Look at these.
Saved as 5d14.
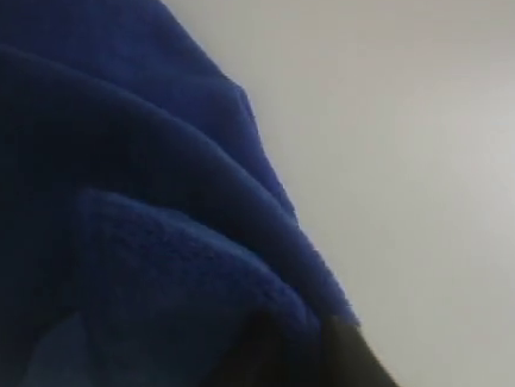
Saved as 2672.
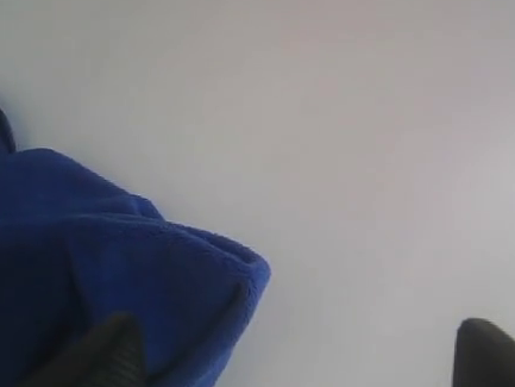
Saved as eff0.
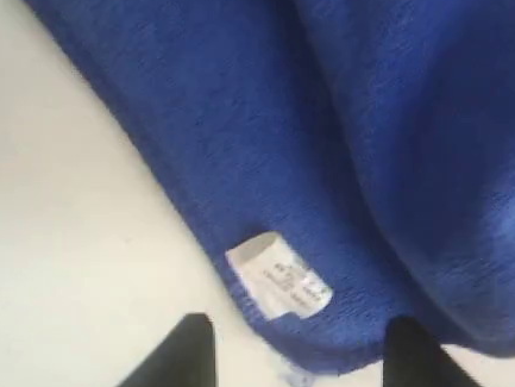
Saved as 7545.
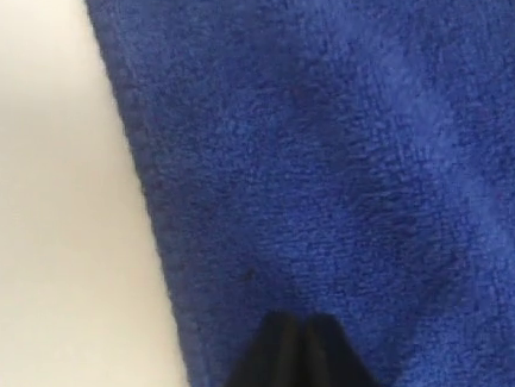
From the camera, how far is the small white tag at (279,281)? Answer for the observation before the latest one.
Around 16.3 cm.

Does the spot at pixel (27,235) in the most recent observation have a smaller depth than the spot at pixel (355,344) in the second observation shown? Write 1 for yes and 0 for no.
1

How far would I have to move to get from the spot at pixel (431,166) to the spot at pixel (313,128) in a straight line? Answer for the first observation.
Around 7.3 cm.

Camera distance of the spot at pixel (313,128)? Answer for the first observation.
Around 29.7 cm.

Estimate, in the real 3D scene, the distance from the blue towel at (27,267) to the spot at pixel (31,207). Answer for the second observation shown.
Around 3.5 cm.

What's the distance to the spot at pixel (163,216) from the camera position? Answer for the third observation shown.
Around 16.9 cm.

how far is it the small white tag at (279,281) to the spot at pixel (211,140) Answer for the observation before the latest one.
Around 4.3 cm.

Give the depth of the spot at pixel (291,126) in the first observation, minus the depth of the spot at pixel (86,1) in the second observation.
-8.1 cm.

